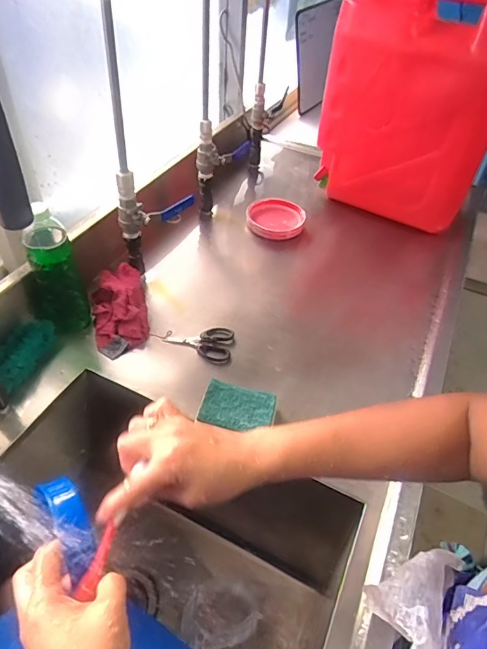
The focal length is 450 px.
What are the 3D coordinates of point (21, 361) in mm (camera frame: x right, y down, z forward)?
(-307, 50, 627)

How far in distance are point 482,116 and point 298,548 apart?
83.8 cm

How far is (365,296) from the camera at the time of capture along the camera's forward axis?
0.82 m

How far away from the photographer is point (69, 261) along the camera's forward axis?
2.102 ft

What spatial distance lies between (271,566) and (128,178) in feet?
2.27

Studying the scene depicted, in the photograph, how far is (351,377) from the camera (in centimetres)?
69.3

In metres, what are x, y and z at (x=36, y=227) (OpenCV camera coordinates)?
(-0.275, -0.129, 0.594)

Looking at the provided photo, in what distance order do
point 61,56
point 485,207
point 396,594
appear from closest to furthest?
1. point 396,594
2. point 61,56
3. point 485,207

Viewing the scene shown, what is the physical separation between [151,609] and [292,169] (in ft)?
3.37

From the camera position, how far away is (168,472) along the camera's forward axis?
0.39 metres

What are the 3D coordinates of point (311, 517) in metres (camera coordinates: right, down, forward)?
(0.116, 0.327, 0.783)

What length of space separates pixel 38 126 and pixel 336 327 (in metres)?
0.58

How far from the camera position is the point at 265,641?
2.452 ft

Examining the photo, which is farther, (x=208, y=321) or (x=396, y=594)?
(x=208, y=321)

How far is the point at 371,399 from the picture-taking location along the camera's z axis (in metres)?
0.67

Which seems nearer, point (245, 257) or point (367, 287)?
point (367, 287)

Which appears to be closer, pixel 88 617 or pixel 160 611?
pixel 88 617

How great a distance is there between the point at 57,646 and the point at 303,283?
64.4 centimetres

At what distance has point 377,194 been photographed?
95.2 centimetres

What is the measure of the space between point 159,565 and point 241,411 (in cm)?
37.3

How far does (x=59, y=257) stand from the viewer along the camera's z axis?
62.8 cm

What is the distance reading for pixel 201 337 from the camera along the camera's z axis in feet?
2.33

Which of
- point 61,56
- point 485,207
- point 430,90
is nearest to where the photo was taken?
point 61,56
